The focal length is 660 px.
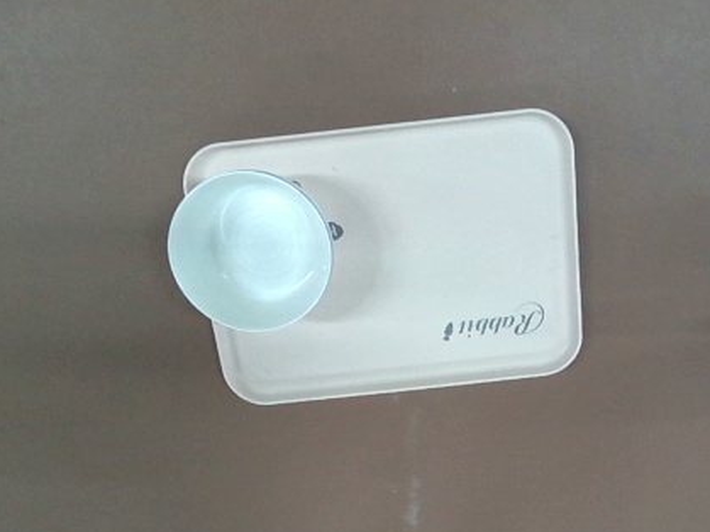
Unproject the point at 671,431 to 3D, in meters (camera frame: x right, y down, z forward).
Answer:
(0.286, 0.149, 0.555)

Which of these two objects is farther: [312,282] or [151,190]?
[151,190]

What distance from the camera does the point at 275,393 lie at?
58.2 centimetres

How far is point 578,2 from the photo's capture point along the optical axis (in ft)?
1.605

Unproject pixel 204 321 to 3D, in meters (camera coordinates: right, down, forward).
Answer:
(-0.126, 0.048, 0.574)

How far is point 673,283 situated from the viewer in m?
0.527

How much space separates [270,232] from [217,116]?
0.098m

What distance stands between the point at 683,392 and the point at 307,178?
0.373 m

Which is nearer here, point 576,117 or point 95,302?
point 576,117

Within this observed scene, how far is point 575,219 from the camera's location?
0.522 metres

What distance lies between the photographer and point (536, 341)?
21.57 inches

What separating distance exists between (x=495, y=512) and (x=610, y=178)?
319 mm

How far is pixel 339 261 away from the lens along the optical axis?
0.550 metres

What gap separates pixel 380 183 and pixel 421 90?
0.078 meters

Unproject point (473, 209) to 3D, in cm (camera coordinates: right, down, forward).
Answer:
(9.7, -4.5, 52.9)

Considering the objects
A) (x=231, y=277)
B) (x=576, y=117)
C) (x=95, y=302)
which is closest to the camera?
(x=576, y=117)

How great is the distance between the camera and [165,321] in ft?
1.895

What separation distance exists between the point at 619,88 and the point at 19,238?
1.628 feet

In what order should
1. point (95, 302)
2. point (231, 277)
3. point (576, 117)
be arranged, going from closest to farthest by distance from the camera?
1. point (576, 117)
2. point (231, 277)
3. point (95, 302)

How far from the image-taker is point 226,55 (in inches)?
20.65

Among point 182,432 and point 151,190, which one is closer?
point 151,190

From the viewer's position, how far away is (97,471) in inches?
24.28

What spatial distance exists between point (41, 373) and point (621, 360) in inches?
19.91
